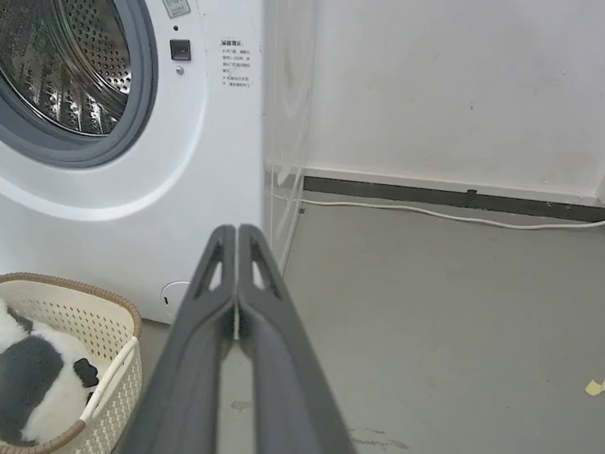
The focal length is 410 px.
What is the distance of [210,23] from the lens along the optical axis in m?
0.383

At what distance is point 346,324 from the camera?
75.5cm

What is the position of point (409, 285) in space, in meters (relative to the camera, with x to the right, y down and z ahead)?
(0.204, 0.113, 0.847)

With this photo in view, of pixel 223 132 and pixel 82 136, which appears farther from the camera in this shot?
pixel 82 136

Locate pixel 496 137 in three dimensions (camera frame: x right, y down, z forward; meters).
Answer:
(0.415, -0.197, 0.962)

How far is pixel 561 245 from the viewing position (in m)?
0.970

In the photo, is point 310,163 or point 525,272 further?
point 310,163

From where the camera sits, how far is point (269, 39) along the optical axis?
400 millimetres

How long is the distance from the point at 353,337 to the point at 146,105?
512 millimetres

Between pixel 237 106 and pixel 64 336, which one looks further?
pixel 64 336

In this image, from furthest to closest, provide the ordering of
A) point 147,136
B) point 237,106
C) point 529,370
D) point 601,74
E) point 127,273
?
1. point 601,74
2. point 529,370
3. point 127,273
4. point 147,136
5. point 237,106

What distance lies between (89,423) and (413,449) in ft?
1.399

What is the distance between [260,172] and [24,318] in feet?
1.423

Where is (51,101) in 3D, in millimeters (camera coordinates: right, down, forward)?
(-377, -191, 550)

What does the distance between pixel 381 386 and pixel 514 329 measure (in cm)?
27.5

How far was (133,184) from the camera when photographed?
53.0cm

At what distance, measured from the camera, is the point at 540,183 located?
3.313 ft

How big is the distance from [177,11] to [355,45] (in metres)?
0.567

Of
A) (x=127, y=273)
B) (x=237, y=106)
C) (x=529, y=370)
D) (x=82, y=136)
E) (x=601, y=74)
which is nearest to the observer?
(x=237, y=106)

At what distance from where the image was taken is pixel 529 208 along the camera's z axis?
40.83 inches

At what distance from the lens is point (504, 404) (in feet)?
2.152

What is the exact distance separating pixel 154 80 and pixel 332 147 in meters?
0.628

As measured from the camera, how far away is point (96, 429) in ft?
1.465
